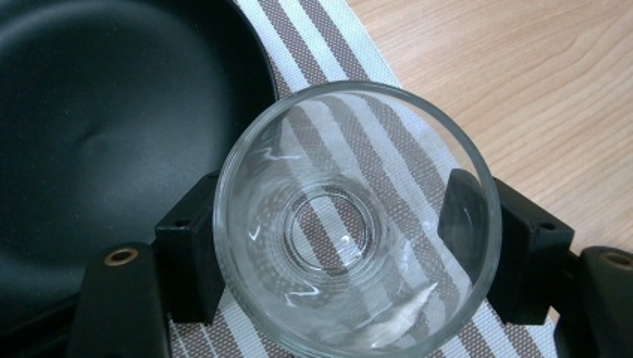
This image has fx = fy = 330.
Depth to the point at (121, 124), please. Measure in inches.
7.1 inches
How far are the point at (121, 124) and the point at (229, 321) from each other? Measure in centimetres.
12.3 centimetres
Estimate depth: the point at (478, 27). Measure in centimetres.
20.5 centimetres
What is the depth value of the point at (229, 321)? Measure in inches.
6.6 inches
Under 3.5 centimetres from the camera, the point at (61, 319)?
no
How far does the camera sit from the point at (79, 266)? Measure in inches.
6.4 inches
